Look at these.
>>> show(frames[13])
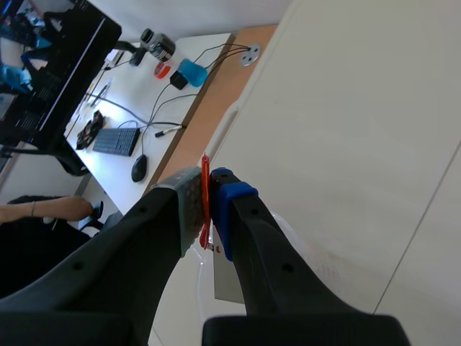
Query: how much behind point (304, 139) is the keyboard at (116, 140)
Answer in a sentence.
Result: With point (304, 139) set to zero depth, the keyboard at (116, 140) sits at 86.3cm.
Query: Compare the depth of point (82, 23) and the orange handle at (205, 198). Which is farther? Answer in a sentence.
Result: Comparing point (82, 23) with the orange handle at (205, 198), the object at greater depth is point (82, 23).
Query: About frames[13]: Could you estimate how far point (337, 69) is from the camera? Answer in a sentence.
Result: Point (337, 69) sits 32.2cm from the camera.
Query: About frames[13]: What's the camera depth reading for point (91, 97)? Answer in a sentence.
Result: The distance between the camera and point (91, 97) comes out to 170.4cm.
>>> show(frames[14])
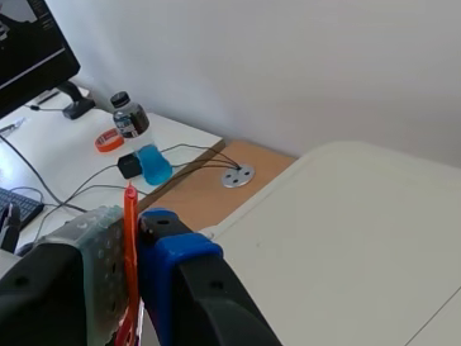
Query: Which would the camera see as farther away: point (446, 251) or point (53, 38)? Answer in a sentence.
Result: Of point (446, 251) and point (53, 38), the one farther from the camera is point (53, 38).
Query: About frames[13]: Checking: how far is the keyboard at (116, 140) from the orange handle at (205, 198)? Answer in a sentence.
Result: Measured in 3D, the distance from the keyboard at (116, 140) to the orange handle at (205, 198) is 116.9cm.
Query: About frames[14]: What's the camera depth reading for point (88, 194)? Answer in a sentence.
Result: Point (88, 194) is at a depth of 120.7cm.
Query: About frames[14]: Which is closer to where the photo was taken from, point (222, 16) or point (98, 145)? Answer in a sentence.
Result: Between point (222, 16) and point (98, 145), the one that comes first in depth is point (222, 16).
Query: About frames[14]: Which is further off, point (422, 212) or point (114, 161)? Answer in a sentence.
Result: When point (422, 212) and point (114, 161) are compared by camera distance, the farther is point (114, 161).
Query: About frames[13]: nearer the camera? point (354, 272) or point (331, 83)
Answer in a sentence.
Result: When point (354, 272) and point (331, 83) are compared by distance to the camera, the closer is point (354, 272).
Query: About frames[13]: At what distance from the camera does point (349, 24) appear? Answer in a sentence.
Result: The scene depth at point (349, 24) is 33.5cm.
